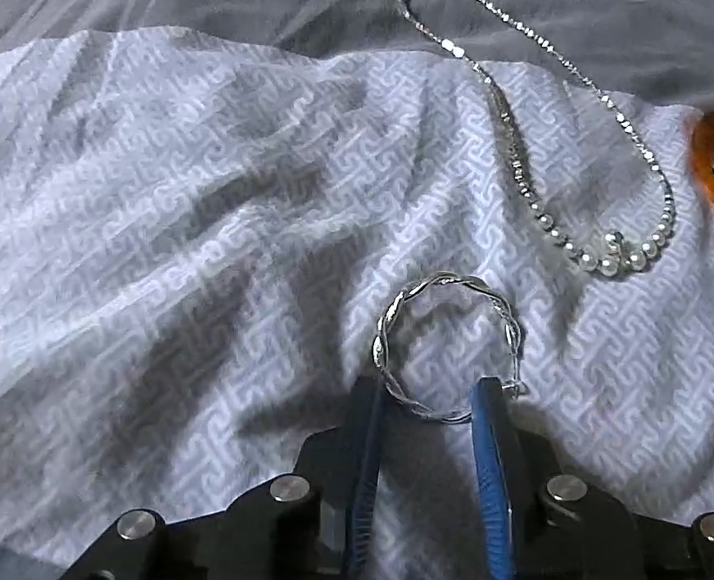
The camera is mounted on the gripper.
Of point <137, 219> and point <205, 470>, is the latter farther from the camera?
No
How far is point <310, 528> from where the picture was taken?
3.1 inches
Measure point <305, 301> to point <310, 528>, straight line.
2.3 inches
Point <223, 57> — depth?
6.4 inches
